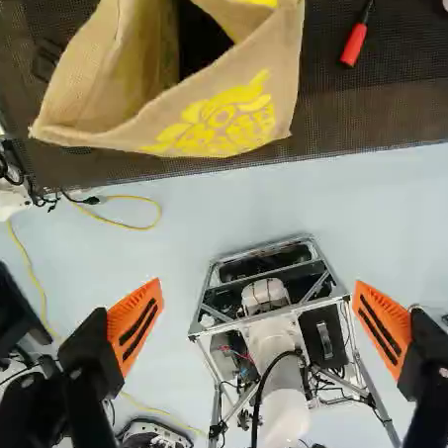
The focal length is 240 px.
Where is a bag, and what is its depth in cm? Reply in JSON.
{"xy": [114, 96], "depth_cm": 19.6}
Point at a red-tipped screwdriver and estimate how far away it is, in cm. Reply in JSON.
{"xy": [349, 57], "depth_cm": 40.8}
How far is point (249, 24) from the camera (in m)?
0.170
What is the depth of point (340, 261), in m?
1.337
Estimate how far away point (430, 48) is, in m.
0.428
